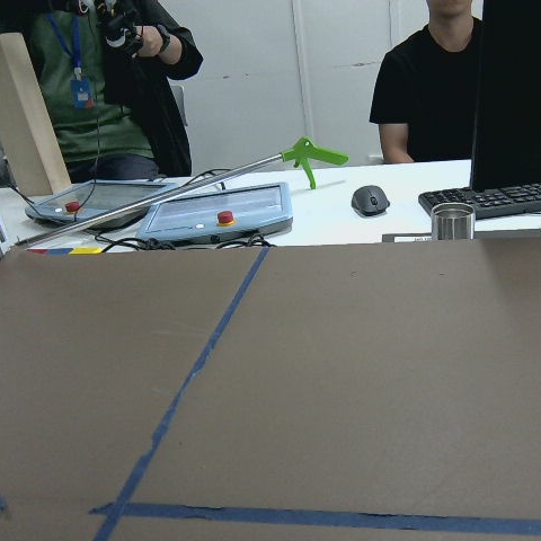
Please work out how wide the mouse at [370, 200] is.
Around 65 mm, I'd say.

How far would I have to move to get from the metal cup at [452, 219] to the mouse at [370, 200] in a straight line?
370 mm

